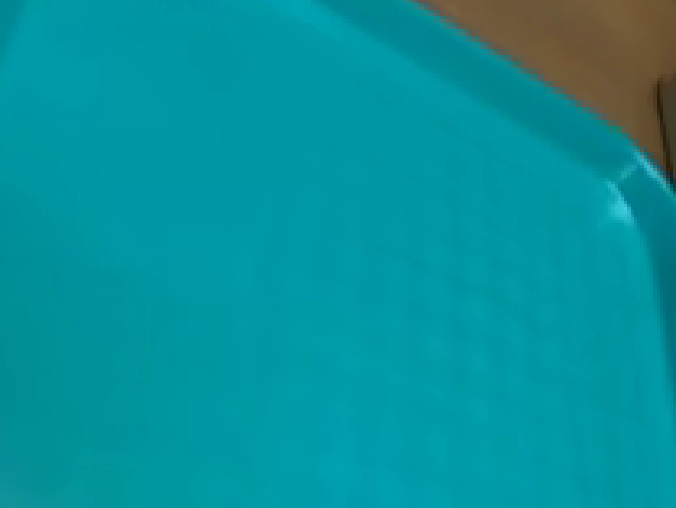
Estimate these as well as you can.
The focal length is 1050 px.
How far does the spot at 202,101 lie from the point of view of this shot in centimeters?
32.6
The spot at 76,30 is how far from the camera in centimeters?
30.8
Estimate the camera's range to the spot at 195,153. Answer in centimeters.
31.5
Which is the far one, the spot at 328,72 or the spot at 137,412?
spot at 328,72
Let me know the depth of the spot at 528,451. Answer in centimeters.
34.2
